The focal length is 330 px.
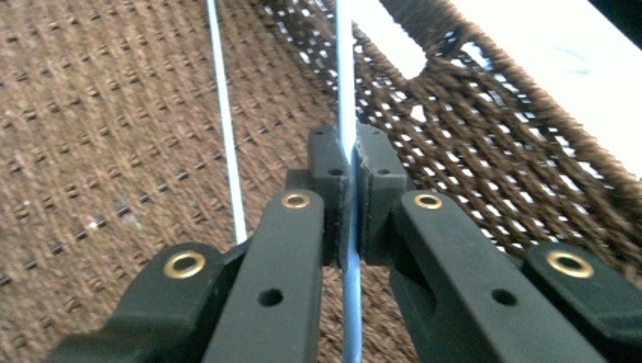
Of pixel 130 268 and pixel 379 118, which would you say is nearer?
pixel 130 268

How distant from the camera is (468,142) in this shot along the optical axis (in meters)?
0.192

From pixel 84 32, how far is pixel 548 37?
515 mm

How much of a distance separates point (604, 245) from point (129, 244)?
0.800ft

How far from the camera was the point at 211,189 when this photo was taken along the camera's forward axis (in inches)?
7.71

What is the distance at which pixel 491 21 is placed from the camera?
1.309ft

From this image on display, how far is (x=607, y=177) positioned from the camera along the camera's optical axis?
151 millimetres

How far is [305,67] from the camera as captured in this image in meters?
0.257

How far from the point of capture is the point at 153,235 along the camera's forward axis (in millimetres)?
175

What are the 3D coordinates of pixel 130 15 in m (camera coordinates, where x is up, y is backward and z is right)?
(0.114, -0.223, -0.130)

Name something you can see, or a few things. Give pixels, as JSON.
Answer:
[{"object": "blue wire", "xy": [347, 114]}]

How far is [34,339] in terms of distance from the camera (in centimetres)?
14.3

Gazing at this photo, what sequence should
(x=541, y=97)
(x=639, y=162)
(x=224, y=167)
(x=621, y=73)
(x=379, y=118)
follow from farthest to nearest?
(x=621, y=73)
(x=639, y=162)
(x=379, y=118)
(x=224, y=167)
(x=541, y=97)

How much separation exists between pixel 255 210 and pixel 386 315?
103mm

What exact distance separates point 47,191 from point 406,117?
8.05 inches

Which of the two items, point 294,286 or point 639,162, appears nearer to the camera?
point 294,286

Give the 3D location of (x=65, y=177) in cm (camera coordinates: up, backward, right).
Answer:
(0.2, -17.2, -13.4)

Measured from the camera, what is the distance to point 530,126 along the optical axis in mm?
165
